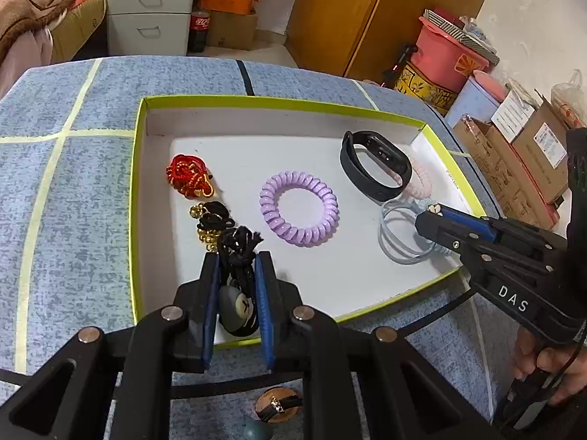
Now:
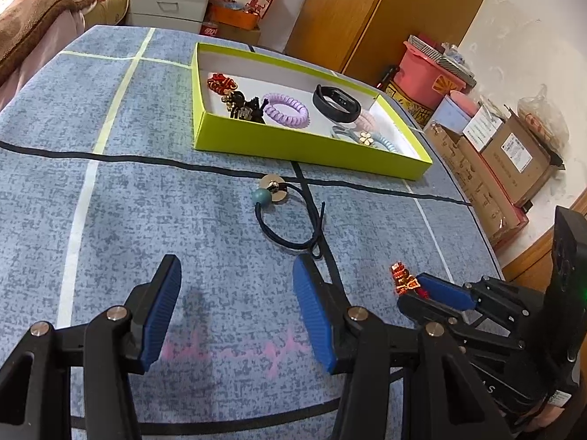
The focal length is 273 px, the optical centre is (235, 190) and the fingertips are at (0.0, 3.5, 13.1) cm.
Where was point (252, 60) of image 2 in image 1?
[240, 109]
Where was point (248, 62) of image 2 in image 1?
[234, 112]
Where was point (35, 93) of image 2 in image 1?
out of view
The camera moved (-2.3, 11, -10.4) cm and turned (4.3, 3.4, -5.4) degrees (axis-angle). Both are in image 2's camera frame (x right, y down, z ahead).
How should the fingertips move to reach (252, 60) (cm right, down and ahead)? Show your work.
In image 1: (240, 109)
Lens distortion: too large to triangulate
Estimated depth: about 29.9 cm
Right of the camera: about 2.1 cm
Down from the camera: about -15.4 cm
From the fingertips = (right, down, depth) - fingertips = (2.1, -15.4, 29.9) - (0.0, 3.5, 13.1) = (2.1, -18.9, 16.8) cm
Would closing now pinch that exact spot? no
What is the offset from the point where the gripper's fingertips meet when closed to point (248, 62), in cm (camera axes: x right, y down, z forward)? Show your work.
In image 1: (234, 112)
Lens distortion: too large to triangulate
Estimated depth: about 29.9 cm
Right of the camera: about 1.6 cm
Down from the camera: about -15.1 cm
From the fingertips = (right, down, depth) - fingertips = (1.6, -15.1, 29.9) - (0.0, 3.5, 13.1) = (1.6, -18.6, 16.8) cm
Would closing now pinch that exact spot? no
